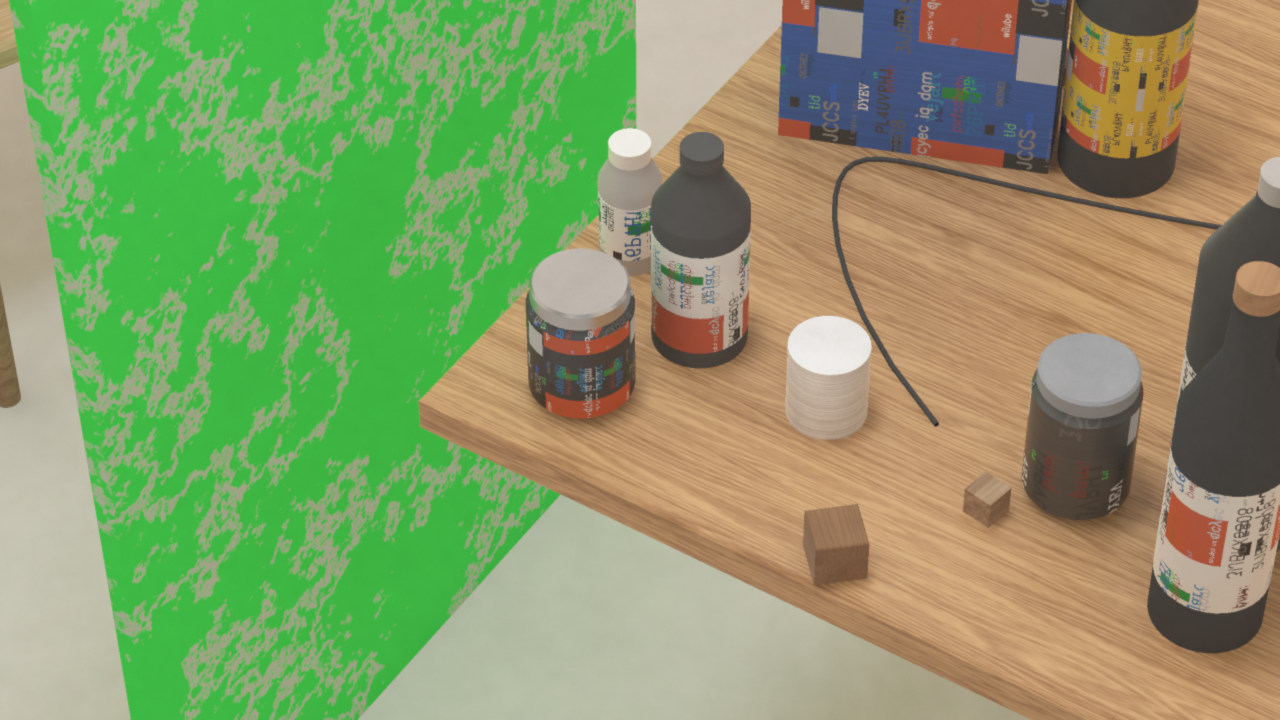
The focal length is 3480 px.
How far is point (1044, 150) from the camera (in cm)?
257.1
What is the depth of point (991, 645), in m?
2.266
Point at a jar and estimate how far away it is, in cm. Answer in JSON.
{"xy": [1082, 426], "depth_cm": 227.3}
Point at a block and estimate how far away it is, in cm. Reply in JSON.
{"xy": [987, 499], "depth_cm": 232.6}
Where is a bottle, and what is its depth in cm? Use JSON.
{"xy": [700, 259], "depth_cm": 237.1}
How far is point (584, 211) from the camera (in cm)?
327.3
